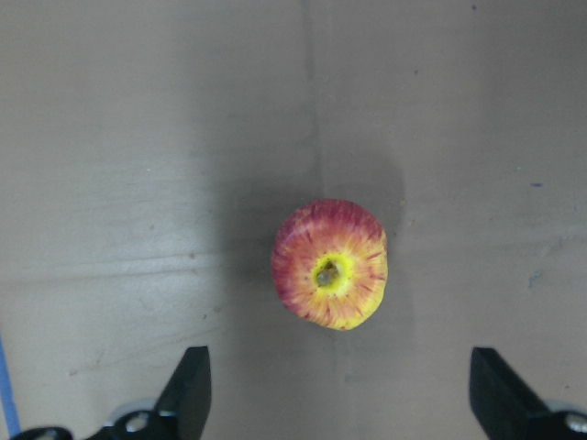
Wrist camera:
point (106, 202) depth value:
10.8 in
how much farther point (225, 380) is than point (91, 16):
1.5 in
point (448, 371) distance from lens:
11.4 in
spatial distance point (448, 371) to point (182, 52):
10.5 in
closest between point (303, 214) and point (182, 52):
Point (303, 214)
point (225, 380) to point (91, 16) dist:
9.7 in
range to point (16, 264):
11.1 in
